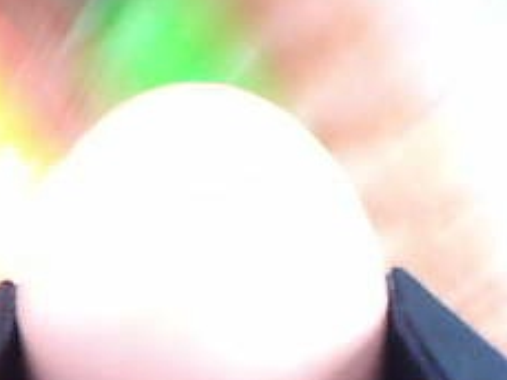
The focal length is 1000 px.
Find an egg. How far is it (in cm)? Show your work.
Location: (202, 290)
Opposite edges: (23, 335), (384, 335)
Size in the image = 384 - 23 = 361 px
Real size ≈ 3.6 cm
Depth = focal length * real size / size in the image = 1000 * 3.6 / 361 = 10.0 cm
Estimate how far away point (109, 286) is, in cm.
9.6
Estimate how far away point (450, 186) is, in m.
0.221
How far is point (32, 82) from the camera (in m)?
0.256
